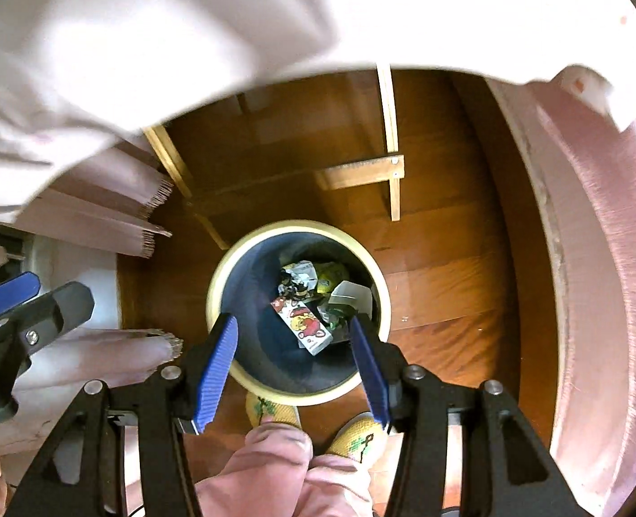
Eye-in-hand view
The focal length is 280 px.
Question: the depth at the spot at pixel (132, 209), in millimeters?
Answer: Depth: 621 millimeters.

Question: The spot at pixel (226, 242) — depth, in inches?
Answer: Its depth is about 24.1 inches.

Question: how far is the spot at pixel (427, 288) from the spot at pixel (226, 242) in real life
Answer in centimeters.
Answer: The distance is about 45.6 centimeters.

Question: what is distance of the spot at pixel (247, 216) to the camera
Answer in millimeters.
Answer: Around 620 millimeters.

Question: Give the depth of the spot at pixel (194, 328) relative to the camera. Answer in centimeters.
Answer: Around 63.5 centimeters.

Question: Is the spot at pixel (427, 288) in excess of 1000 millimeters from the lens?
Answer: No.

